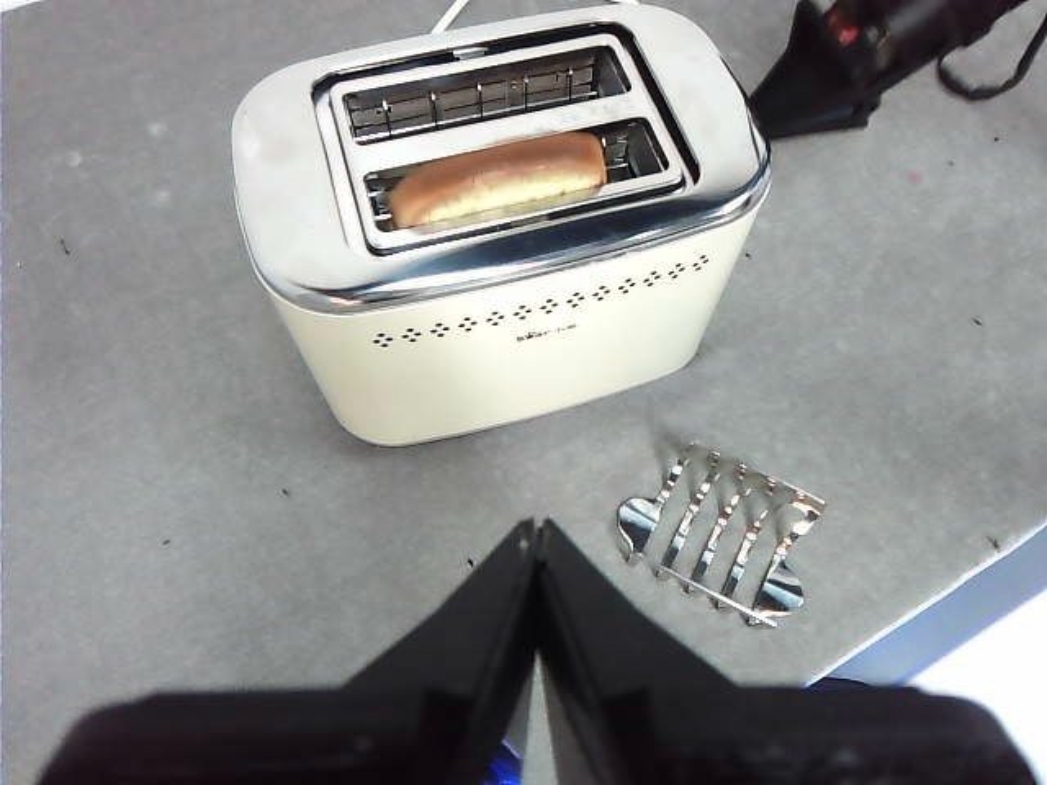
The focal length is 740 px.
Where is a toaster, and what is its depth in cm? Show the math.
Position in the image: (493, 318)
Endpoints: (258, 276), (768, 158)
Apparent span = √((768 − 258)² + (276 − 158)²) = 523 px
Actual span ≈ 23.8 cm
Depth = focal length × actual span ÷ apparent span = 740 × 23.8 ÷ 523 = 33.7 cm
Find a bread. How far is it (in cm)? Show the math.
Position in the image: (543, 167)
Endpoints: (390, 200), (602, 155)
Apparent span = √((602 − 390)² + (200 − 155)²) = 217 px
Actual span ≈ 9.9 cm
Depth = focal length × actual span ÷ apparent span = 740 × 9.9 ÷ 217 = 33.8 cm
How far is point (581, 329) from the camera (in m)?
0.38
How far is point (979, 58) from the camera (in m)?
0.65
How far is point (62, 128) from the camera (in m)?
0.59
